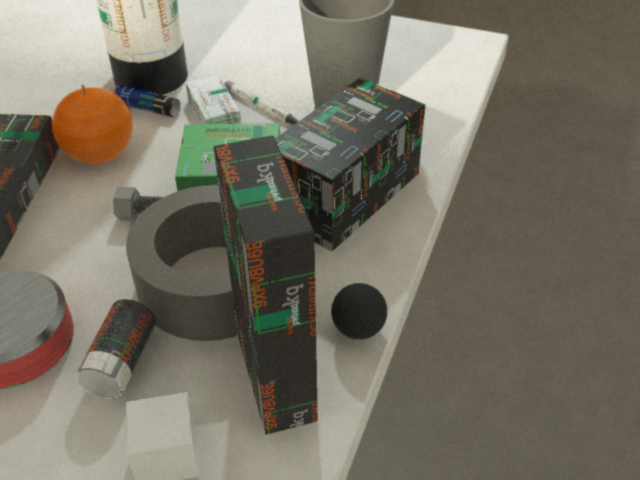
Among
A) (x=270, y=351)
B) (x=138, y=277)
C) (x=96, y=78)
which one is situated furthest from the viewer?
(x=96, y=78)

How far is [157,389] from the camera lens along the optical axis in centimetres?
52.6

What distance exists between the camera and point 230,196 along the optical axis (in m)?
0.408

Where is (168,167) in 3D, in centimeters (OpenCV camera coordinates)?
(-13.6, -6.5, 69.9)

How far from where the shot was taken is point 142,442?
45.4 cm

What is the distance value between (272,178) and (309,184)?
0.562ft

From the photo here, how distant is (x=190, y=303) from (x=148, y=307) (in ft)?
0.147

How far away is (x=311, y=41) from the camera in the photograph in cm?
69.3

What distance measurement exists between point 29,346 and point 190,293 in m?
0.110

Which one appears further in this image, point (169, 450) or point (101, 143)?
point (101, 143)

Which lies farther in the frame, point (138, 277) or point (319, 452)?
point (138, 277)

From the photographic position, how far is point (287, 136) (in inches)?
23.88

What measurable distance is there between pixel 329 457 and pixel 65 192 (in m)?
0.343

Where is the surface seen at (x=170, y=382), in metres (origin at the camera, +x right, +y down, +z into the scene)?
(-0.102, 0.097, 0.530)

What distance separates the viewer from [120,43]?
74.2cm

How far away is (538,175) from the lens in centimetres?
200.4

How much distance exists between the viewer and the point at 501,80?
232.6 centimetres

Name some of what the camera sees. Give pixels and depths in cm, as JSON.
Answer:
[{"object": "ball", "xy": [359, 311], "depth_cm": 52.9}, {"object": "battery", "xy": [149, 101], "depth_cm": 74.8}]
